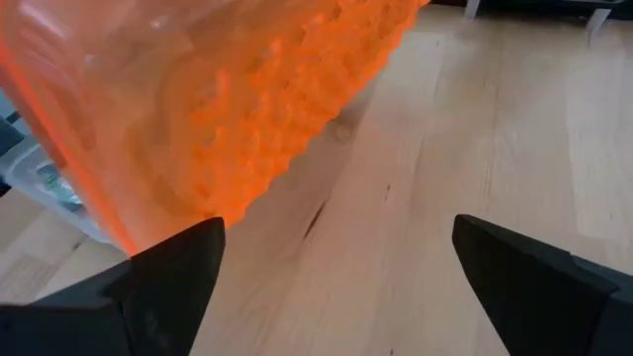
**Question:** What distance separates the spot at pixel (349,182) from the spot at pixel (210,237)? In millimeters, please.
**Answer:** 137

**Question:** Guess how far the spot at pixel (410,90) is from the lens. In millimeters, please.
**Answer:** 271

**Question:** From the spot at pixel (153,333), how far is the spot at pixel (461,251)? In millimeters, please.
**Answer:** 92

**Question:** Quick one: the spot at pixel (210,237) nearer the lens than the spot at pixel (153,333)? (yes/no)
**Answer:** no

**Question:** I'd like the distance from the camera to the spot at pixel (461,251). In millimeters, please.
**Answer:** 107

**Question:** Need to know the nearer one: the spot at pixel (410,246) or the spot at pixel (349,182).
**Answer:** spot at pixel (410,246)

**Question:** What's the camera depth reading for the spot at pixel (337,256)? In millimeters, please.
**Answer:** 188

